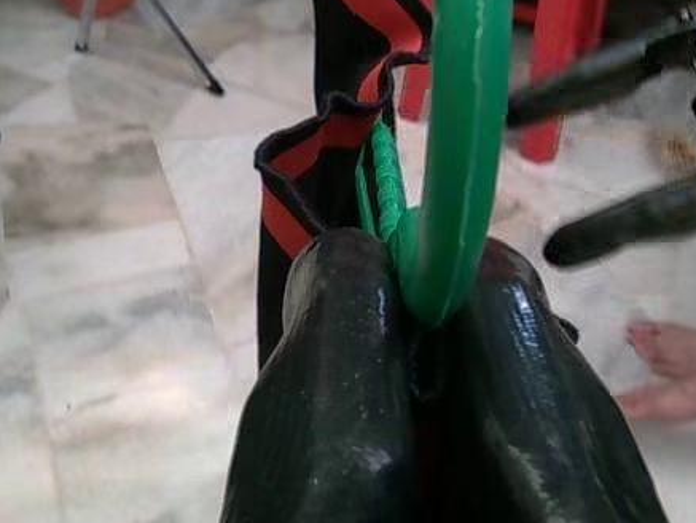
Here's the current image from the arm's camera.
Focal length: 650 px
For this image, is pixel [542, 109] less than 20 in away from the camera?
yep
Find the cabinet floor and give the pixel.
I can't tell, because I don't see any cabinet floor.
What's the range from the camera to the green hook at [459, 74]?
2.2 in
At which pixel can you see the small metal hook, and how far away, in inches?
I can't answer that: there isn't a small metal hook in the photo.
